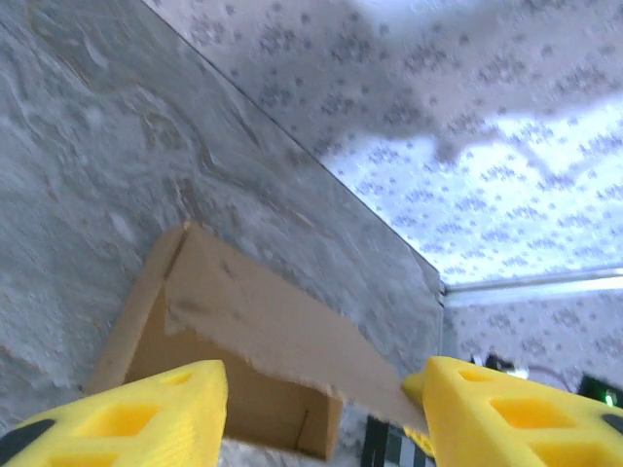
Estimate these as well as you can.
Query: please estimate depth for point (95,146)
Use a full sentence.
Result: From the lens, point (95,146) is about 36.6 centimetres away.
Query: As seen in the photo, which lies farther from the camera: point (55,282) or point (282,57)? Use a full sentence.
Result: Of the pair point (55,282) and point (282,57), the one farther out is point (282,57).
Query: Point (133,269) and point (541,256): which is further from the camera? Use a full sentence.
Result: Of point (133,269) and point (541,256), the camera is farther from point (541,256).
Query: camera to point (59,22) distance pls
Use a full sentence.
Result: Point (59,22) has a depth from the camera of 36.2 centimetres.
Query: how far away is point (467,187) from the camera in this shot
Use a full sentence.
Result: The range from the camera to point (467,187) is 61.5 centimetres.
